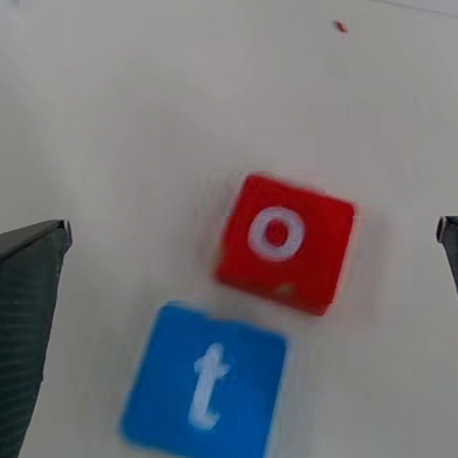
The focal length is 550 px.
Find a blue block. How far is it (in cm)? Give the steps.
Pixel: (203, 398)
Edges: (187, 457), (227, 322)
Span in pixels = sqrt((227 - 187)^2 + (457 - 322)^2) = 141 px
Physical span ≈ 3.2 cm
Depth = focal length * physical span / span in pixels = 550 * 3.2 / 141 = 12.5 cm
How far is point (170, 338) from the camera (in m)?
0.133
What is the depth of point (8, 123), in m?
0.178
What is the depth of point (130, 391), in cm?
12.7
